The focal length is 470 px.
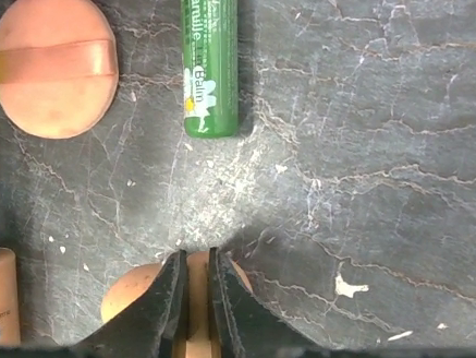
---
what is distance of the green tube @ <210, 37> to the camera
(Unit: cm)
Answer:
15.4 cm
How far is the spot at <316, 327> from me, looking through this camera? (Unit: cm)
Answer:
16.5 cm
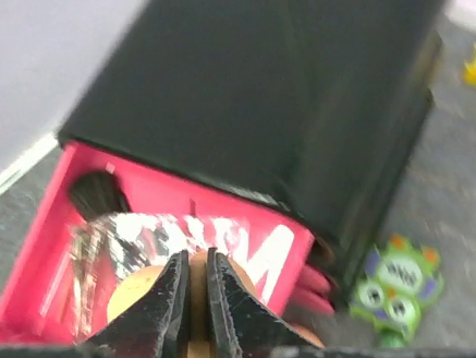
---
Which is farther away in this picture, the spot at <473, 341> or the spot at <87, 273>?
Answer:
the spot at <473, 341>
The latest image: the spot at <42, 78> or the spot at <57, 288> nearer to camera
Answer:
the spot at <57, 288>
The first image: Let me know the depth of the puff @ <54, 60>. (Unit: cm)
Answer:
17.8 cm
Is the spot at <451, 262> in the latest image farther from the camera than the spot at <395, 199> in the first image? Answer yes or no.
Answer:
yes
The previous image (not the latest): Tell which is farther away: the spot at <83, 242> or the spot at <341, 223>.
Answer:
the spot at <83, 242>
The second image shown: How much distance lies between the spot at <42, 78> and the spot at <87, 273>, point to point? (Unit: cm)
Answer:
36.0 cm
